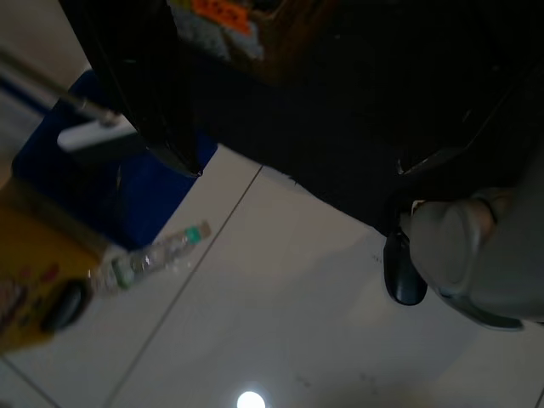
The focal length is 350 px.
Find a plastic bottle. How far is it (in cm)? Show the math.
Location: (114, 276)
Opposite edges: (91, 286), (202, 240)
Span in pixels = sqrt((202 - 91)^2 + (286 - 240)^2) = 120 px
Physical span ≈ 20.8 cm
Depth = focal length * physical span / span in pixels = 350 * 20.8 / 120 = 60.7 cm
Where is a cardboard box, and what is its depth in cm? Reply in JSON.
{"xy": [263, 42], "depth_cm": 57.4}
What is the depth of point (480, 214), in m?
0.253
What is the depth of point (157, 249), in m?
0.628
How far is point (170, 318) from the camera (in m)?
0.611
